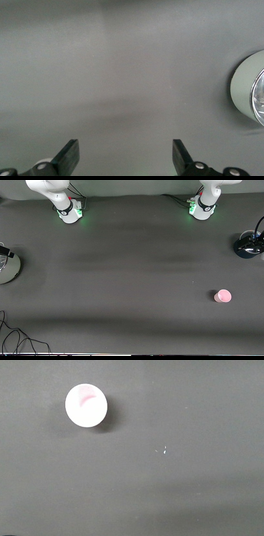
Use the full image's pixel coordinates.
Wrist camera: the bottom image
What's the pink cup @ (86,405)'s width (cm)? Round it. 8 centimetres
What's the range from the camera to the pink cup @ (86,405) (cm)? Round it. Roughly 50 centimetres from the viewpoint.
